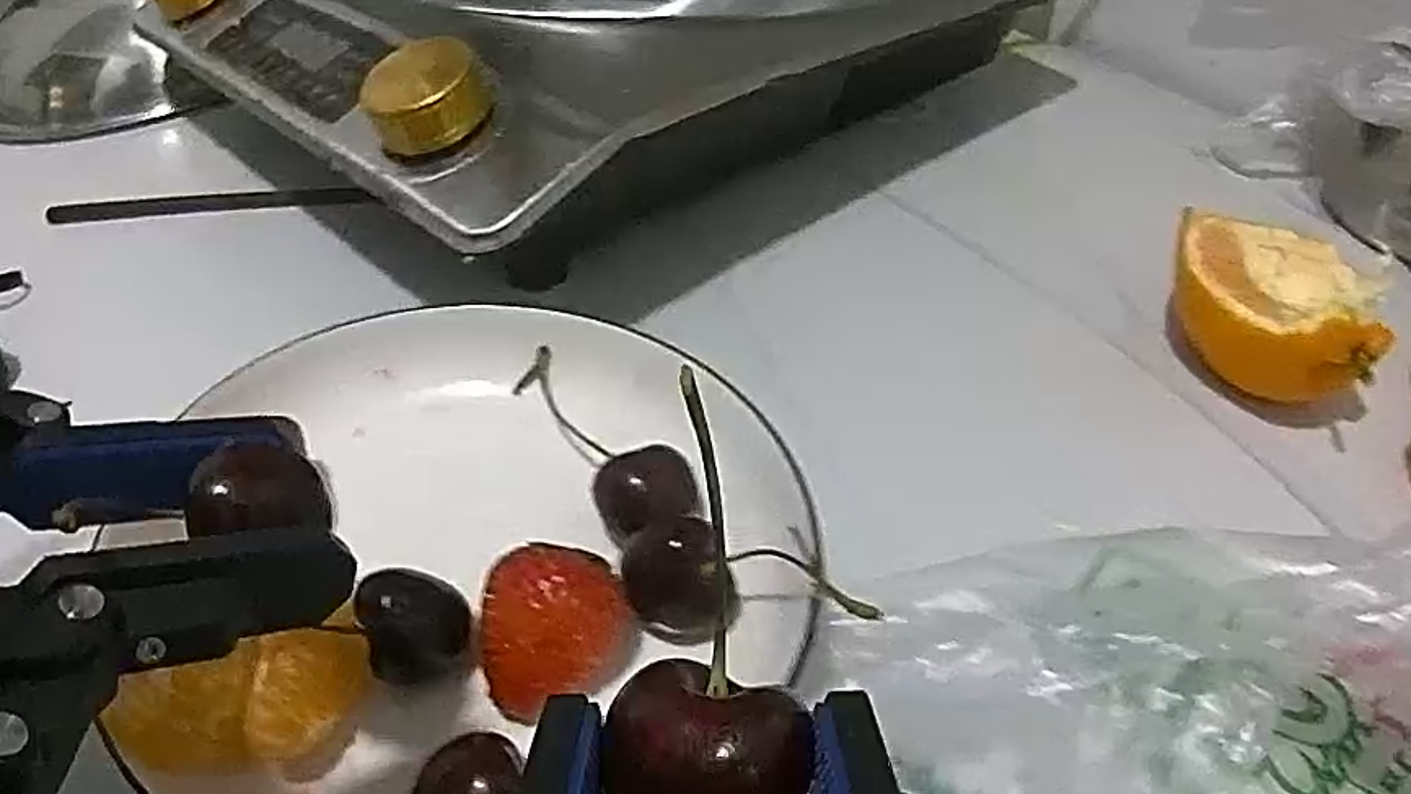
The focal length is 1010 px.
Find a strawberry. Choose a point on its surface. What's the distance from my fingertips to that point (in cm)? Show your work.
Where the fingertips would meet: at (711, 731), depth ≈ 12.9 cm
Strawberry: at (558, 623), depth ≈ 21.9 cm
Forward = object depth - fingertip depth = 21.9 - 12.9 = 9.0 cm
Right of the fingertips ≈ -3.3 cm
Down from the fingertips ≈ 0.1 cm
Total distance = √(forward² + right² + down²) = √(9.0² + (-3.3)² + 0.1²) = 9.6 cm
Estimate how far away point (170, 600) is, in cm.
13.3
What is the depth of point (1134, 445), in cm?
32.1
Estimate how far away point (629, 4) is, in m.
0.352
